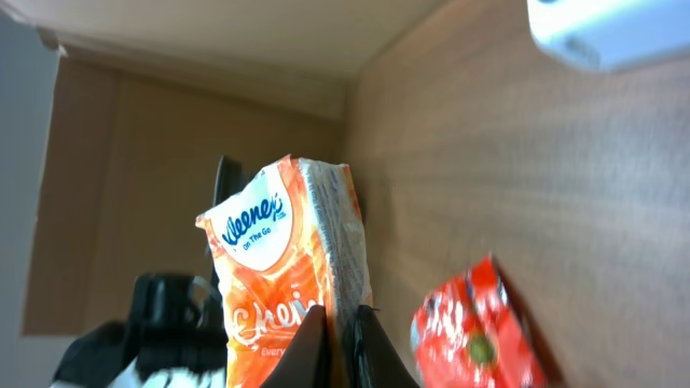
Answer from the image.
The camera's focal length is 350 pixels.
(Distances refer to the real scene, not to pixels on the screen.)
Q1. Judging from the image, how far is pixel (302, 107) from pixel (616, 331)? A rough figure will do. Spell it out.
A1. thirty-five inches

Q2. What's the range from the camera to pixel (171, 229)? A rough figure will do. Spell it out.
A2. thirty-seven inches

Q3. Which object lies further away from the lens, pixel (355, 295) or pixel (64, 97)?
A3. pixel (64, 97)

